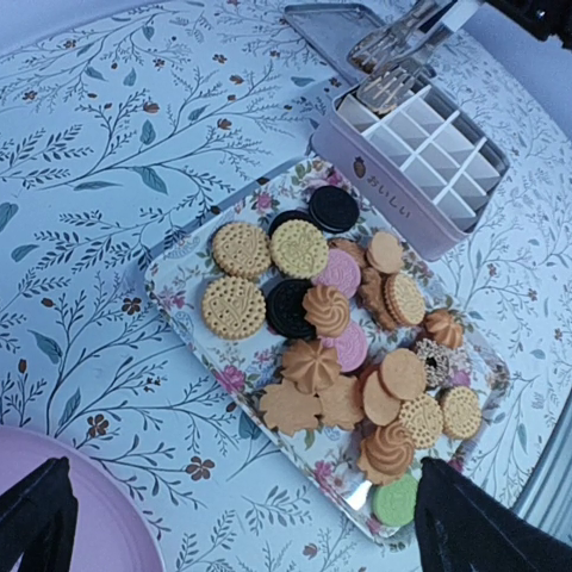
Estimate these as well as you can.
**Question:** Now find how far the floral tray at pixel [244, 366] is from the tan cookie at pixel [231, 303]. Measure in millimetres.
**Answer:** 47 mm

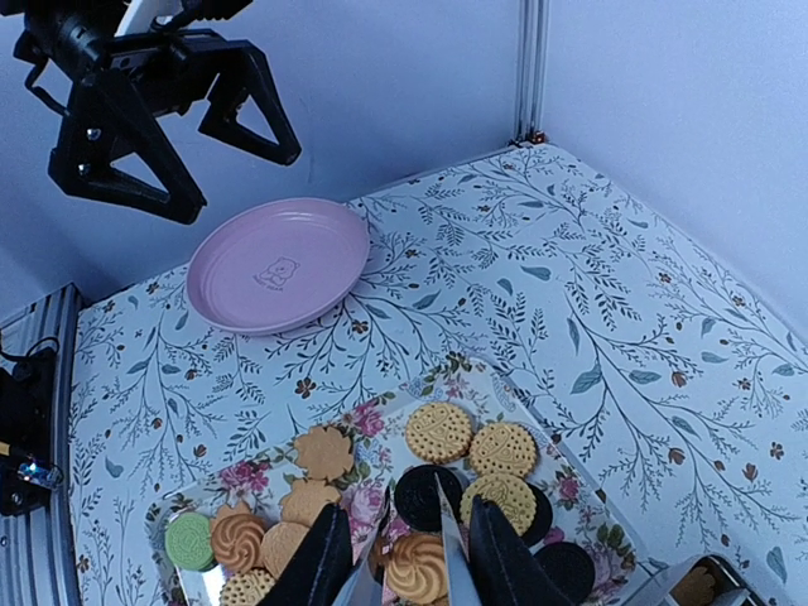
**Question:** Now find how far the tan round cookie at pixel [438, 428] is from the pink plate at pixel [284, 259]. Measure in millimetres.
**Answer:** 253 mm

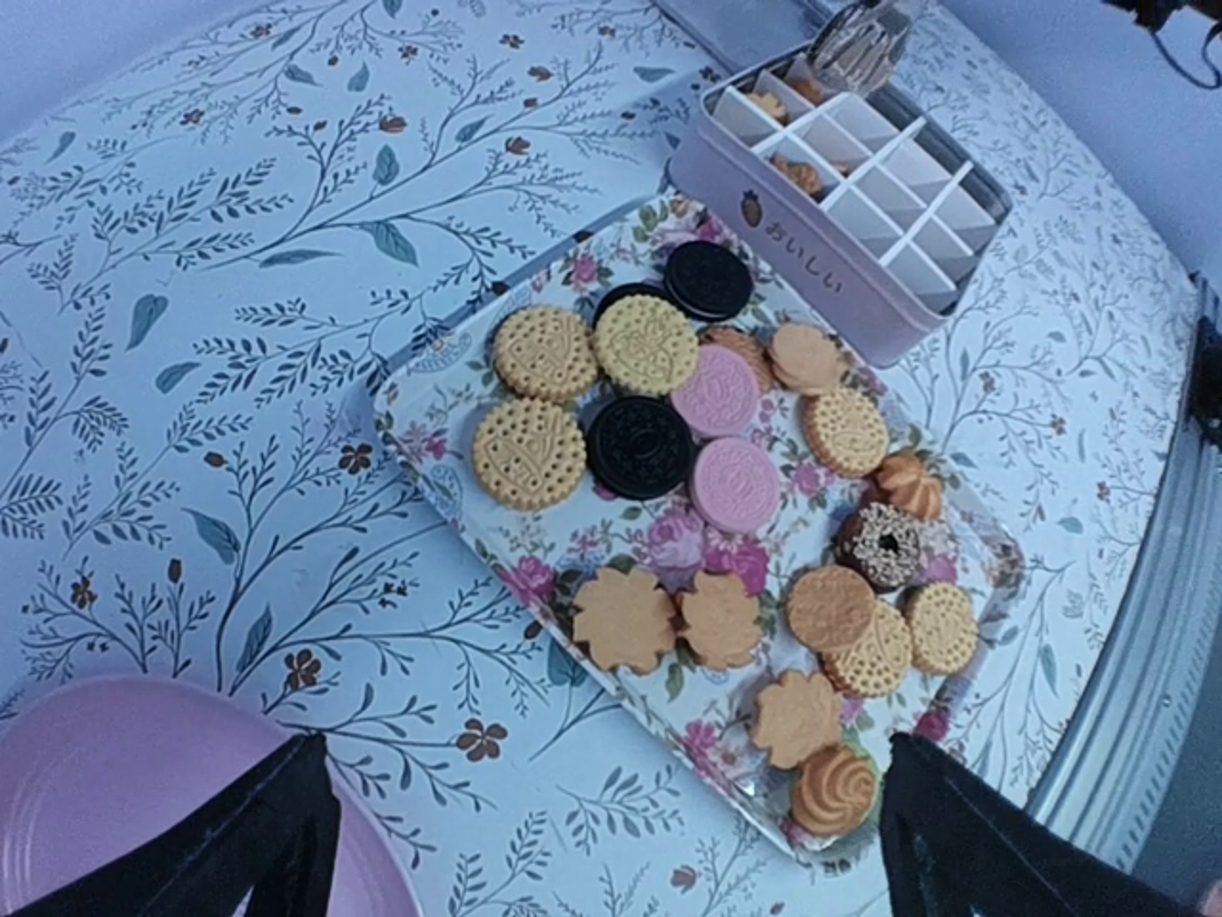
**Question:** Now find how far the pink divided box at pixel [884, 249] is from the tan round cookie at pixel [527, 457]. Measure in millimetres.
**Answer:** 221 mm

